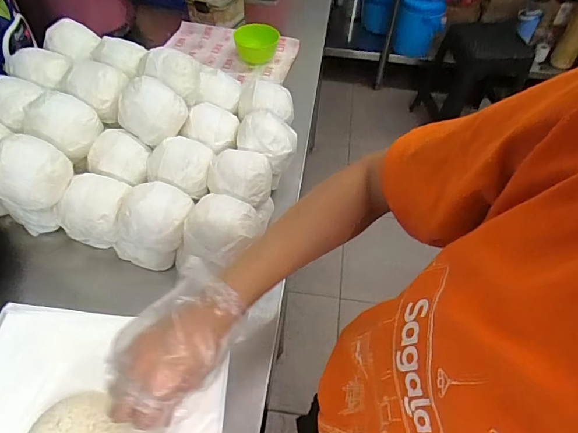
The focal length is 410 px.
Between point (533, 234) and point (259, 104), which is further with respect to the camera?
point (259, 104)

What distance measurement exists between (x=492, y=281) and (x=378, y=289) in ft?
4.216

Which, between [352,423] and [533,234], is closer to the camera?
[533,234]

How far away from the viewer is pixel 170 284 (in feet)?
1.733

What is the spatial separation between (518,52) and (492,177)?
1.731 m

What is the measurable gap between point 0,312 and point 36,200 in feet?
0.475

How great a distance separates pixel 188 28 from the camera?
87.3cm

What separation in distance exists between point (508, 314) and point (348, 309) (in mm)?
1240

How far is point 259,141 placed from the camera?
1.834 ft

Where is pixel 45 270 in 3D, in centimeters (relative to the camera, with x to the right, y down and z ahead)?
(-36.8, 8.1, 62.4)

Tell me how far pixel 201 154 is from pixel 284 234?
0.210m

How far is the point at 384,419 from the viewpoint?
0.265 metres

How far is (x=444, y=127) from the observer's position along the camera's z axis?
13.17 inches

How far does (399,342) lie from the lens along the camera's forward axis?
0.846 feet

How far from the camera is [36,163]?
462 mm

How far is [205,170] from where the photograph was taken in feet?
1.756

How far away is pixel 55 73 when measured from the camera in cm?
57.0

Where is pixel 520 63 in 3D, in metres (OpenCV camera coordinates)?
(0.956, -0.633, 1.705)

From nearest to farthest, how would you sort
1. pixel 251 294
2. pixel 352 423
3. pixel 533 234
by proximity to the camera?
1. pixel 533 234
2. pixel 352 423
3. pixel 251 294

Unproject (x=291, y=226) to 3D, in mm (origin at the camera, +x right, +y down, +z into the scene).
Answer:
(3, 9, 404)

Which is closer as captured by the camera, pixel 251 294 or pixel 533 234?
pixel 533 234

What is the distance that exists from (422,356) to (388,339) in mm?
32

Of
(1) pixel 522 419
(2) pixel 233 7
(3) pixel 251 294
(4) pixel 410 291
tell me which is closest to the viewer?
(1) pixel 522 419
